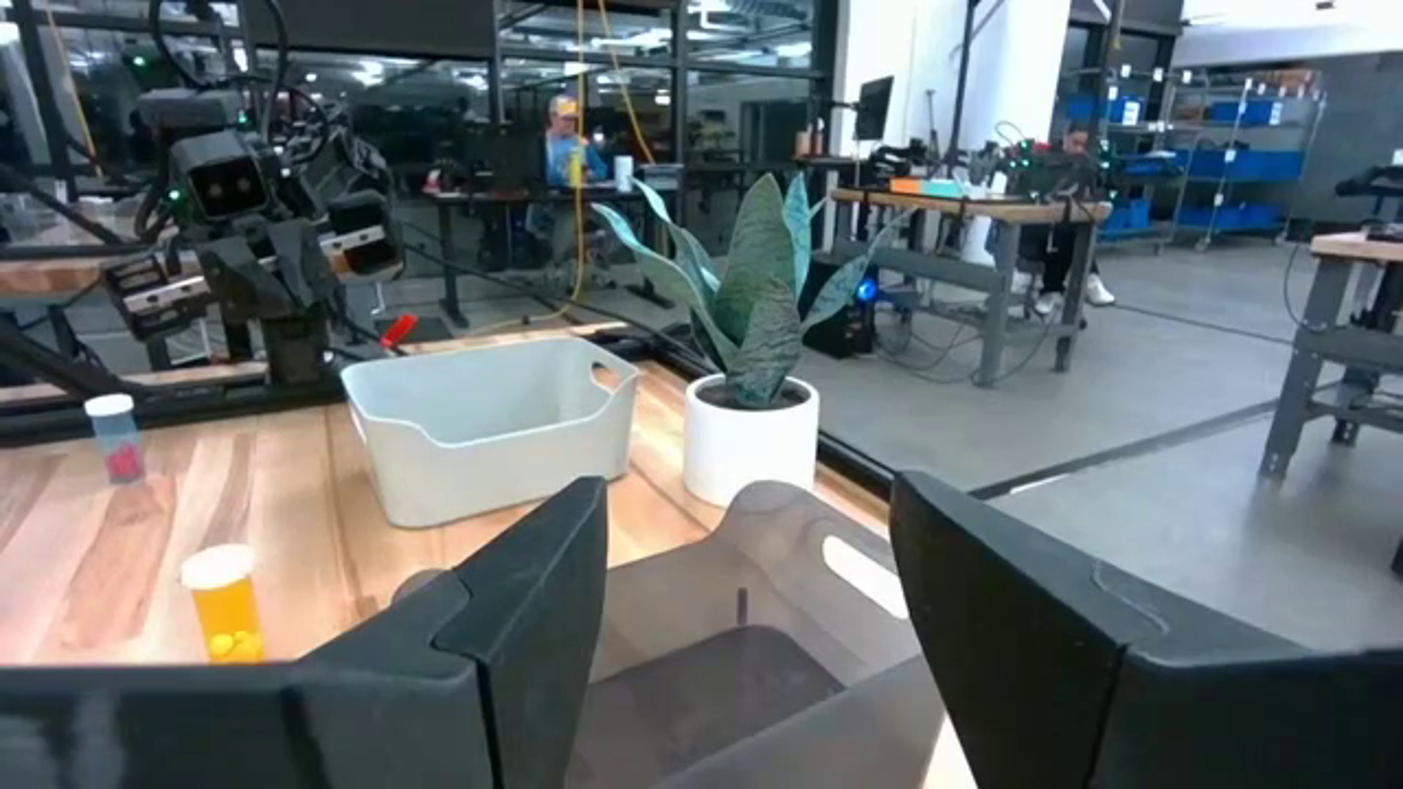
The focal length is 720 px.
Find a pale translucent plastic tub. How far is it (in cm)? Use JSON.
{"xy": [489, 395], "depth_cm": 59.9}
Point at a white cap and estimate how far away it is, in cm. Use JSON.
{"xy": [115, 404], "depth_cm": 51.8}
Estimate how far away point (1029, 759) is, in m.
0.073
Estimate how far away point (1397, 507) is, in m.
2.334
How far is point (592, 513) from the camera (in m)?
0.091
